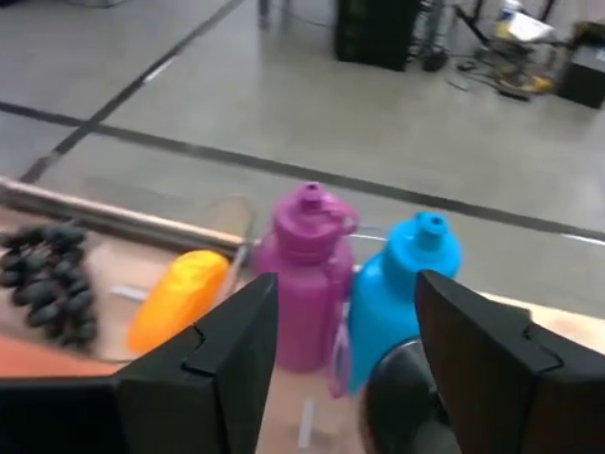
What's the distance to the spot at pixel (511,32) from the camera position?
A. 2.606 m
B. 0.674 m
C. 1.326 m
A
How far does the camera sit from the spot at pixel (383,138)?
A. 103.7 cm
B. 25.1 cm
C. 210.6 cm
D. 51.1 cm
C
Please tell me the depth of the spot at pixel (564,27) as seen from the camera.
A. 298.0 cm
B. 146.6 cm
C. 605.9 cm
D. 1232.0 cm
A
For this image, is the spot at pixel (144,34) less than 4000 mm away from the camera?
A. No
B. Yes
B
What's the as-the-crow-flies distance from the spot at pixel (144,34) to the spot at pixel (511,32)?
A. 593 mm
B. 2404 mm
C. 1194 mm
B
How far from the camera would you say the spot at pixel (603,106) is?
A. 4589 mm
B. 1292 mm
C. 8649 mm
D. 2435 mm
D
